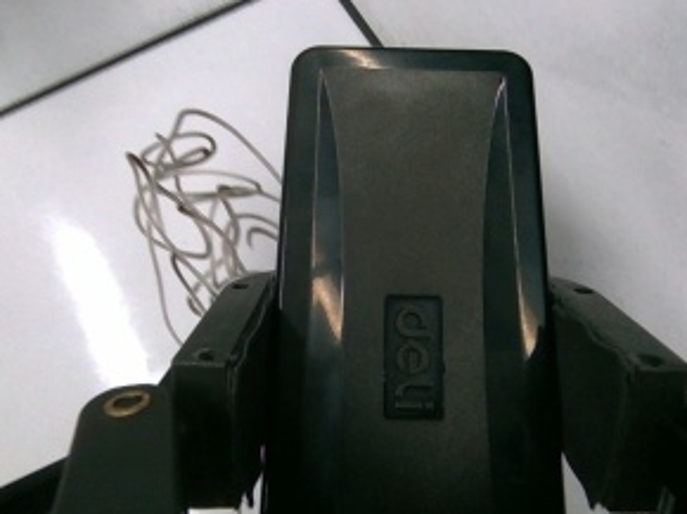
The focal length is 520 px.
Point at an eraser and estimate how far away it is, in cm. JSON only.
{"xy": [408, 297], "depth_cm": 7.9}
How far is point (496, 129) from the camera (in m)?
0.09
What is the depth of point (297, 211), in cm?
8.6
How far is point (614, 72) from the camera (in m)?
0.17
